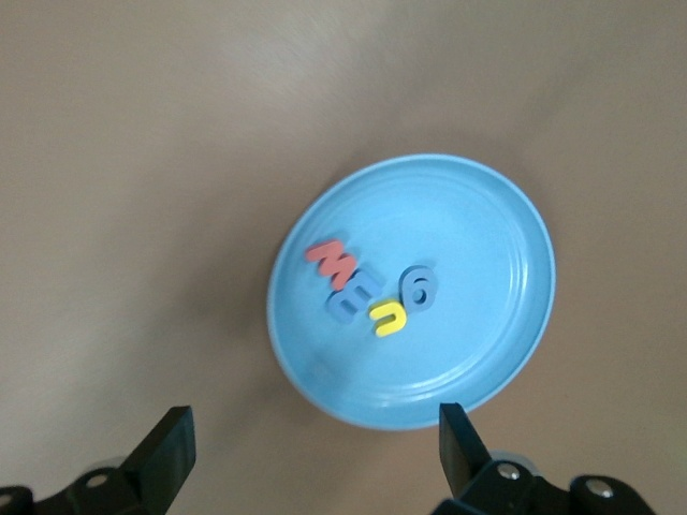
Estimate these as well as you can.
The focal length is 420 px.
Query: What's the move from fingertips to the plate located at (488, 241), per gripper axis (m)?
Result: 0.112 m right, 0.057 m up and 0.133 m forward from the fingertips.
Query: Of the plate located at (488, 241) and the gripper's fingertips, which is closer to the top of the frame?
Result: The plate located at (488, 241) is closer to the top edge than the gripper's fingertips.
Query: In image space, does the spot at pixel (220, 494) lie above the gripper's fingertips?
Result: No.
